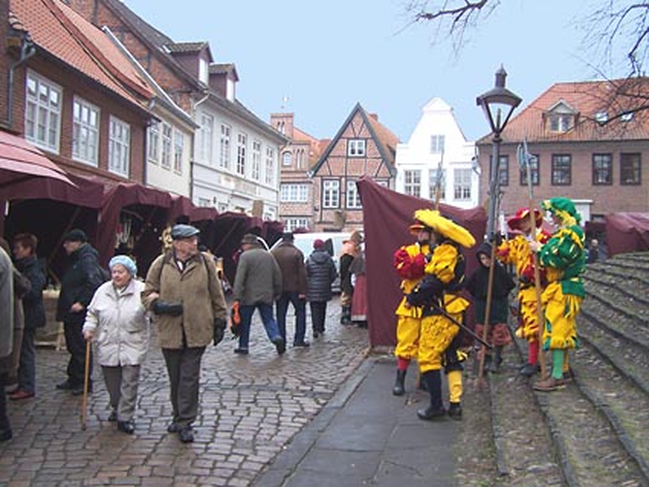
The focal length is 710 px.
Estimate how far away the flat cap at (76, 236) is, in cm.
772.0
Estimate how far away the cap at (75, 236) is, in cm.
772.0
